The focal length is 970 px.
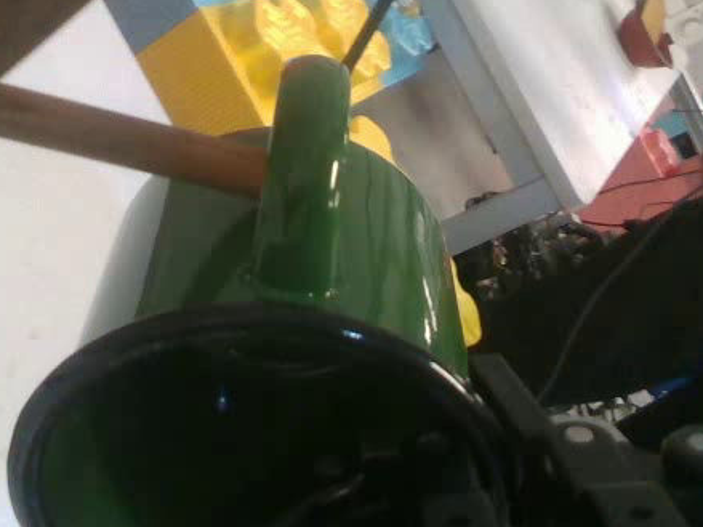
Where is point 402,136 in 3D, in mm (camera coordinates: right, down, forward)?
(121, -299, 2290)

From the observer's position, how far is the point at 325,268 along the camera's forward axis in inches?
5.56

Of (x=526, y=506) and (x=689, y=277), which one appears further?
(x=689, y=277)

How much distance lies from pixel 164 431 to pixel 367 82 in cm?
99.2

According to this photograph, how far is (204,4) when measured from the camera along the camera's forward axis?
918 mm

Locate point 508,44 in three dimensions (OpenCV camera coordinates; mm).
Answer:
(219, -309, 1377)

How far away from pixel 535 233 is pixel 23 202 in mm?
1738

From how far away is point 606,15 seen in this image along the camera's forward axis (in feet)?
6.633

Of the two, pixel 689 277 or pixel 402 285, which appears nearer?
pixel 402 285

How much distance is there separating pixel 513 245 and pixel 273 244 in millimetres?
1984

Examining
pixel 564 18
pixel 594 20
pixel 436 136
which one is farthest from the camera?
pixel 436 136

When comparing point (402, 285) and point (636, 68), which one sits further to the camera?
point (636, 68)

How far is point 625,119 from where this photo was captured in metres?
1.788

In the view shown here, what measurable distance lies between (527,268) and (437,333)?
6.335 feet

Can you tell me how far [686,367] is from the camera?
3.576 ft

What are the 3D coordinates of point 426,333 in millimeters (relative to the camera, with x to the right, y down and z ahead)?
(11, 11, 149)

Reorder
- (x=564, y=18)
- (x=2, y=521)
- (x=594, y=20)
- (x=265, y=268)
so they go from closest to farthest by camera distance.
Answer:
(x=265, y=268) < (x=2, y=521) < (x=564, y=18) < (x=594, y=20)

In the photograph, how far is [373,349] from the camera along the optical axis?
0.457ft

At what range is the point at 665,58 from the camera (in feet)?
6.896

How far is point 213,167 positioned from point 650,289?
38.24 inches

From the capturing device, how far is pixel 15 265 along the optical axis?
491 millimetres

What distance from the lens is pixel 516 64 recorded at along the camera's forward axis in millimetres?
1370

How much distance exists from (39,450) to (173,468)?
4.1 centimetres
